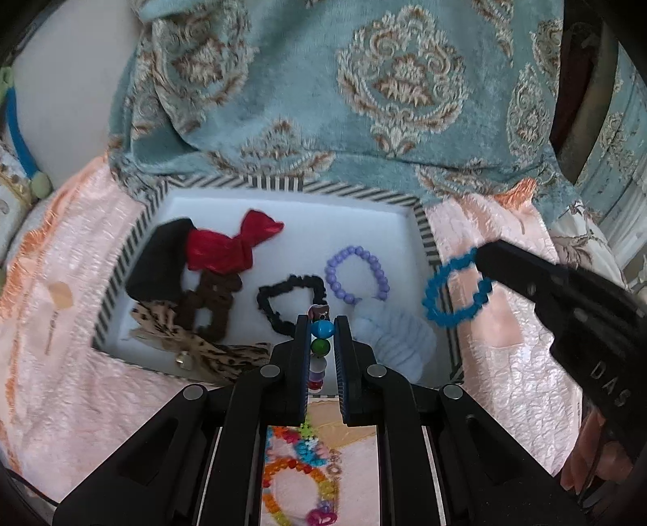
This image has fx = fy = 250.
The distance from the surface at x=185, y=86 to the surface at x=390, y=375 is 16 inches.
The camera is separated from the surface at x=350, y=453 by 6 inches.
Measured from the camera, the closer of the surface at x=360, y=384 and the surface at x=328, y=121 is the surface at x=360, y=384.
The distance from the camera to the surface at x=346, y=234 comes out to 11 inches.
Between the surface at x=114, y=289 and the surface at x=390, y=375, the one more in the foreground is the surface at x=390, y=375.
